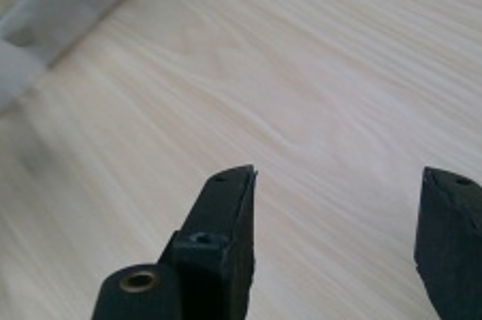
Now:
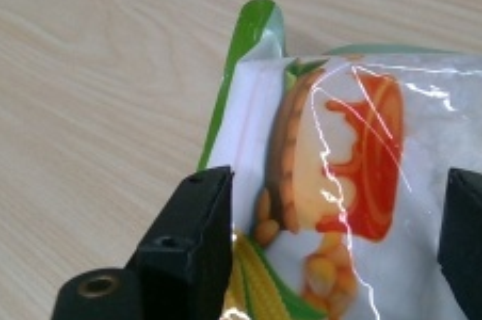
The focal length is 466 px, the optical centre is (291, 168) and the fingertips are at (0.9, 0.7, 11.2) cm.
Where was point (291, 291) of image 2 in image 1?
out of view
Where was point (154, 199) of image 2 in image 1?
out of view
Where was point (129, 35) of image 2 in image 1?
[353, 146]
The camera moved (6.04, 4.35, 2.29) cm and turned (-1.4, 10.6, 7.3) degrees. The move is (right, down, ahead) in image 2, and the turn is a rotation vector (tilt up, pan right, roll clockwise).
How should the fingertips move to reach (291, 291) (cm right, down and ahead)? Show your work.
In image 1: out of view, so can't triangulate
Depth by eye ~ 12.4 cm
Right of the camera = (x - centre x) * depth / focal length = (291 - 291) * 12.4 / 466 = 0.0 cm
Down from the camera = (y - centre y) * depth / focal length = (291 - 168) * 12.4 / 466 = 3.3 cm
Offset = (right, down, depth) - fingertips = (0.0, 3.3, 12.4) - (0.9, 0.7, 11.2) = (-0.9, 2.6, 1.2) cm
Between the fingers? no
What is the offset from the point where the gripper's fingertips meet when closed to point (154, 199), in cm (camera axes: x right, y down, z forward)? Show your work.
In image 1: out of view, so can't triangulate
Depth by eye ~ 17.3 cm
Right of the camera = (x - centre x) * depth / focal length = (154 - 291) * 17.3 / 466 = -5.1 cm
Down from the camera = (y - centre y) * depth / focal length = (199 - 168) * 17.3 / 466 = 1.2 cm
Offset = (right, down, depth) - fingertips = (-5.1, 1.2, 17.3) - (0.9, 0.7, 11.2) = (-6.0, 0.5, 6.1) cm
Between the fingers? no
